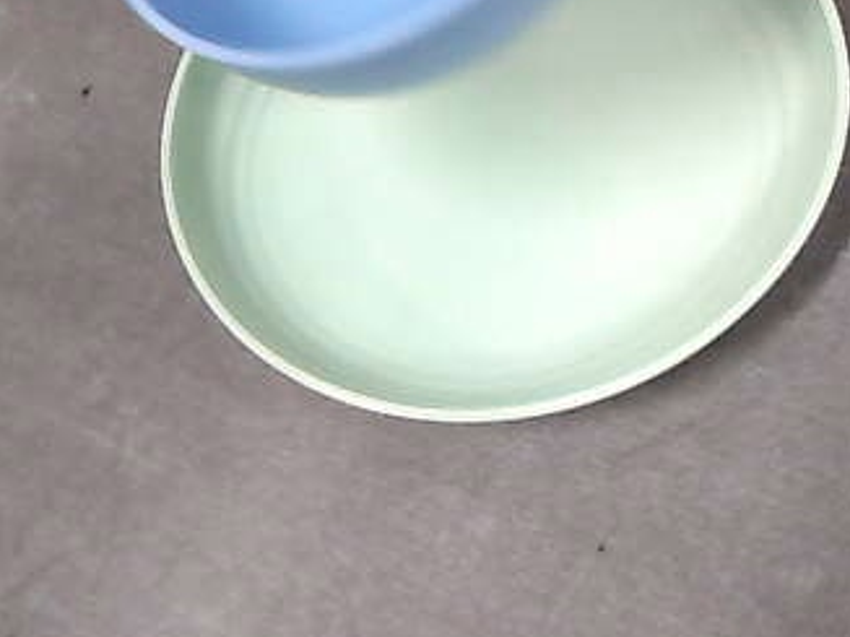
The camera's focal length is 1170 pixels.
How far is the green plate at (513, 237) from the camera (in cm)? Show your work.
True size ≈ 19.2 cm
Edges: (215, 310), (837, 27)
Size in the image = sqrt((837 - 215)^2 + (310 - 27)^2) = 683 px
Depth = focal length * true size / size in the image = 1170 * 19.2 / 683 = 32.9 cm
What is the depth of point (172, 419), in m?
0.360
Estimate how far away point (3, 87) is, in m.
0.422
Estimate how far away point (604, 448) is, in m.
0.326
